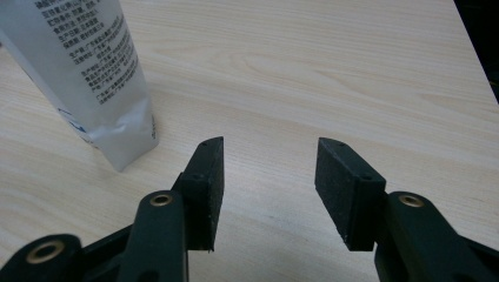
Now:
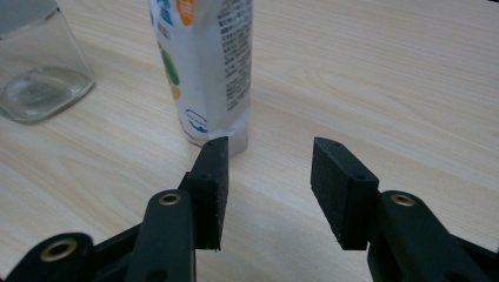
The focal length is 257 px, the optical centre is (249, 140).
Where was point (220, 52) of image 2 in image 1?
[49, 32]
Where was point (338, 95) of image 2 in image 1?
[263, 77]
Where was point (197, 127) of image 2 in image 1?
[78, 127]
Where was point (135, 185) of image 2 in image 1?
[23, 203]
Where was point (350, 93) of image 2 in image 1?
[275, 73]
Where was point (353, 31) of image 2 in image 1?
[284, 11]
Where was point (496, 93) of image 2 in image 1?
[424, 56]
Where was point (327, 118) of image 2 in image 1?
[250, 101]
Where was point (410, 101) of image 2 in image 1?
[338, 73]
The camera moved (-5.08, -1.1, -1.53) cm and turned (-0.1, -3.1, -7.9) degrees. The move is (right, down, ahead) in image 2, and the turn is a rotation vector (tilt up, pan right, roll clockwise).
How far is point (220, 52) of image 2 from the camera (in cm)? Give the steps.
Match in image 1: (49, 32)
Lens distortion: small
Without the rotation = (49, 32) rotated by (0.1, 3.1, 7.9) degrees = (86, 11)
Parallax in x = 86 - 220 = -134 px
Pixels from centre = 86 - 249 = -163 px
Depth = (focal length · move right - pixels from centre · move ahead) / parallax = (257 · (-5.08) - (-163) · (-1.53)) / (-134) = (-1305.56 - 249.39) / (-134) = -1554.95 / (-134) = 11.6 cm
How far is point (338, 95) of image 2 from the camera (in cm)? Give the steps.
Match in image 1: (263, 77)
Lens distortion: small
Without the rotation = (263, 77) rotated by (0.1, 3.1, 7.9) degrees = (286, 80)
Parallax in x = 286 - 338 = -52 px
Pixels from centre = 286 - 249 = 37 px
Depth = (focal length · move right - pixels from centre · move ahead) / parallax = (257 · (-5.08) - 37 · (-1.53)) / (-52) = (-1305.56 - (-56.61)) / (-52) = -1248.95 / (-52) = 24.0 cm
